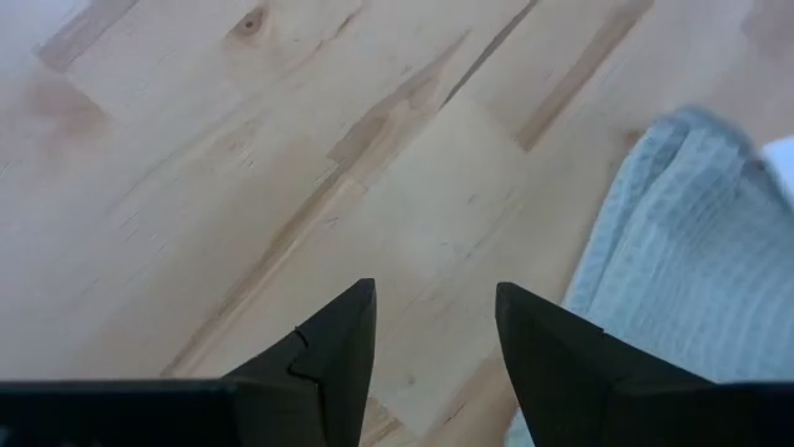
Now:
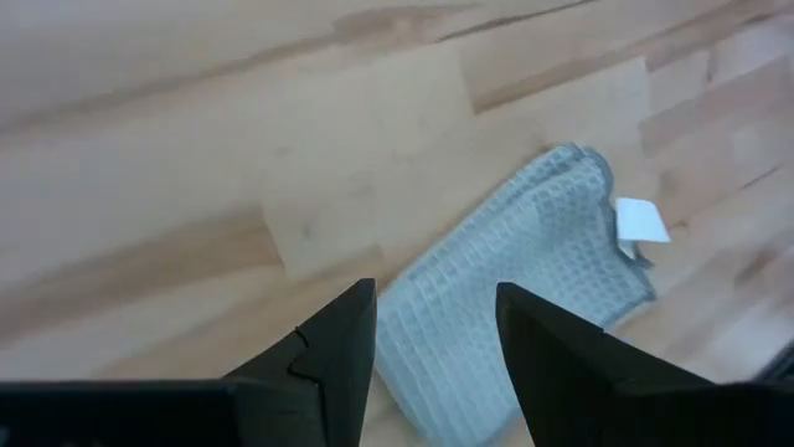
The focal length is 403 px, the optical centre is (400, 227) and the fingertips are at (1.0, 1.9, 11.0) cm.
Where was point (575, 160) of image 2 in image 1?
[679, 135]
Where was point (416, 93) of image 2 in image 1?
[451, 172]
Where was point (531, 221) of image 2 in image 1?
[660, 242]
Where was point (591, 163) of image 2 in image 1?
[704, 135]
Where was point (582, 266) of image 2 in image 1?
[756, 254]
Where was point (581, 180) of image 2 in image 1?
[703, 164]
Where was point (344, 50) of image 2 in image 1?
[356, 175]
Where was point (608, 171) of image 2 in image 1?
[734, 131]
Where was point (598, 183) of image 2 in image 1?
[730, 155]
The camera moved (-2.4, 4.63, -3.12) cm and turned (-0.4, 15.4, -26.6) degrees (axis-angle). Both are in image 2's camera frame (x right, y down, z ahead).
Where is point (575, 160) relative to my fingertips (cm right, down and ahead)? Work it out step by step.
Match in image 1: (679, 135)
Lens distortion: small
Without the rotation = (679, 135) rotated by (0.4, -15.4, 26.6) degrees = (554, 239)
Shift in y = 239 − 160 = 79 px
Pixels from centre = 239 − 227 = 12 px
Depth = (focal length × move down − pixels from centre × move ahead) ÷ shift = (403 × 4.63 − 12 × (-3.12)) ÷ 79 = (1865.89 − (-37.44)) ÷ 79 = 1903.33 ÷ 79 = 24.1 cm
Right of the camera = (x − centre x) × depth ÷ focal length = (575 − 400) × 24.1 ÷ 403 = 10.5 cm
Down from the camera = (y − centre y) × depth ÷ focal length = (160 − 227) × 24.1 ÷ 403 = -4.0 cm
Offset = (right, down, depth) − fingertips = (10.5, -4.0, 24.1) − (1.0, 1.9, 11.0) = (9.5, -5.9, 13.1) cm
If I closed now, would that point be between the fingertips? no
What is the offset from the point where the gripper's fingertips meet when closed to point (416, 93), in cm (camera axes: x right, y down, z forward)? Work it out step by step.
Match in image 1: (451, 172)
Lens distortion: small
Without the rotation = (451, 172) rotated by (0.4, -15.4, 26.6) degrees = (366, 173)
Shift in y = 173 − 93 = 80 px
Pixels from centre = 173 − 227 = -54 px
Depth = (focal length × move down − pixels from centre × move ahead) ÷ shift = (403 × 4.63 − (-54) × (-3.12)) ÷ 80 = (1865.89 − 168.48) ÷ 80 = 1697.41 ÷ 80 = 21.2 cm
Right of the camera = (x − centre x) × depth ÷ focal length = (416 − 400) × 21.2 ÷ 403 = 0.8 cm
Down from the camera = (y − centre y) × depth ÷ focal length = (93 − 227) × 21.2 ÷ 403 = -7.0 cm
Offset = (right, down, depth) − fingertips = (0.8, -7.0, 21.2) − (1.0, 1.9, 11.0) = (-0.2, -8.9, 10.2) cm
If I closed now, would that point be between the fingertips? no
